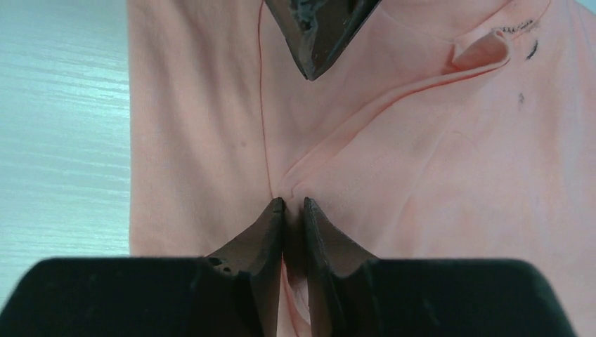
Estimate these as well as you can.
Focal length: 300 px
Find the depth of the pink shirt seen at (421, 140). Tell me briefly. Maybe 0.18 m.
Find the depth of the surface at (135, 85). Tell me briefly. Maybe 0.14 m.
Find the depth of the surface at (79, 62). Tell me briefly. Maybe 0.14 m.
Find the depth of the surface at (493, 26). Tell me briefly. Maybe 0.19 m.
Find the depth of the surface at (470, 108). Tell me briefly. Maybe 0.19 m.
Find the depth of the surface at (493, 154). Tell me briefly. Maybe 0.19 m.
